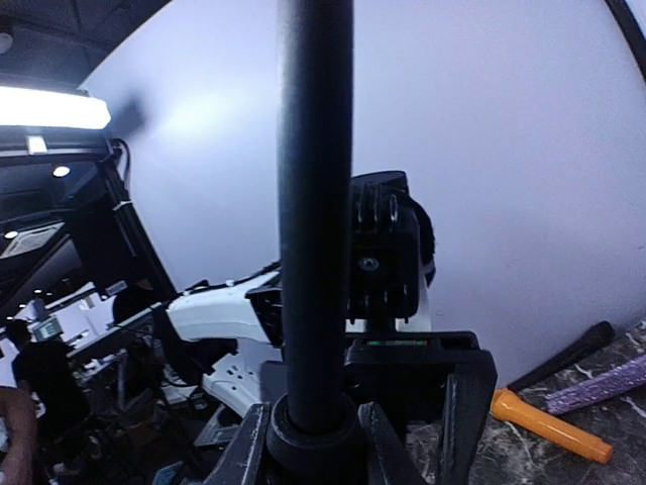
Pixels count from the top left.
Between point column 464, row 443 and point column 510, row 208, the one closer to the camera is point column 464, row 443.
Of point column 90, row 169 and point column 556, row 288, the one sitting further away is point column 90, row 169.
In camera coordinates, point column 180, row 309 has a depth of three hundred seventy-one millimetres.
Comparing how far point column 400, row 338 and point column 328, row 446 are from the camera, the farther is point column 400, row 338.
